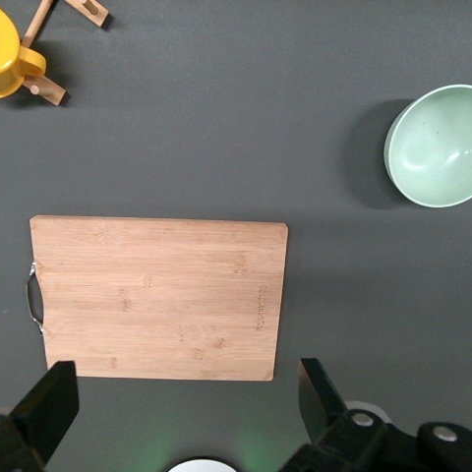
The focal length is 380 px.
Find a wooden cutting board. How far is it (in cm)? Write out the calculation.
Position in the image: (149, 299)
Edges: (42, 295), (280, 302)
Apparent size = sqrt((280 - 42)^2 + (302 - 295)^2) = 238 px
Actual size: about 32.4 cm
Distance from the camera = focal length * actual size / apparent size = 380 * 32.4 / 238 = 51.7 cm
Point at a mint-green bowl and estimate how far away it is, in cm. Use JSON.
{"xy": [447, 142], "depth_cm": 45.9}
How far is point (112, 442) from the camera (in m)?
0.60
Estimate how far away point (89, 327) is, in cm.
53.1
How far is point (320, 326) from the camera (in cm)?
54.6
